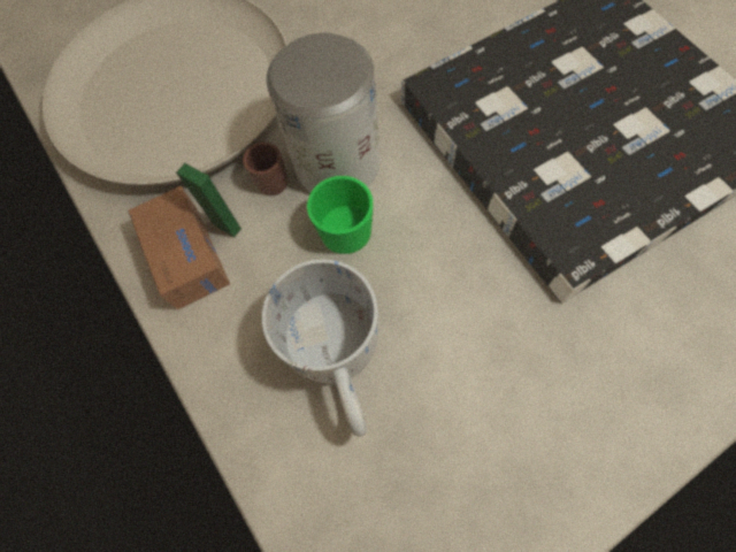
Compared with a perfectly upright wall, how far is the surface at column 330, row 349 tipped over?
90 deg
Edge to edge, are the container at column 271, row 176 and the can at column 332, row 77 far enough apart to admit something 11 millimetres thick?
nope
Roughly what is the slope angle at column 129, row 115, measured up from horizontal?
0 deg
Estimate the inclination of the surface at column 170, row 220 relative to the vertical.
90 deg
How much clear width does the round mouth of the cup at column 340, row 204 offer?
44 millimetres
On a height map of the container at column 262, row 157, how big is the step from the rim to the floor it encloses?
34 millimetres
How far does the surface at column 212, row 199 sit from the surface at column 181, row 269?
57 millimetres
